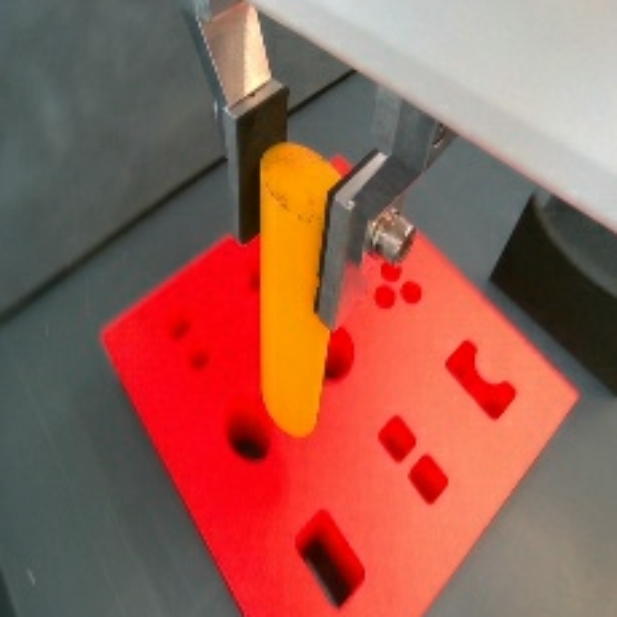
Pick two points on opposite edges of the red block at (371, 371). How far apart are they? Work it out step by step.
Actual span ~ 22.7 cm
Endpoints: (204, 539), (464, 279)
Span in the image = sqrt((464 - 204)**2 + (539 - 279)**2) = 368 px
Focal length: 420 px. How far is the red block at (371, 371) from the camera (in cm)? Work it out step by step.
Distance = focal length * actual span / span in the image = 420 * 22.7 / 368 = 25.9 cm
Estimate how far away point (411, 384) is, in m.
0.274
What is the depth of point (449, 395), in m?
0.271
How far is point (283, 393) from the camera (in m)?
0.186
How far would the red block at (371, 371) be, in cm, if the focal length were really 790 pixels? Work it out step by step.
Distance = focal length * actual span / span in the image = 790 * 22.7 / 368 = 48.7 cm
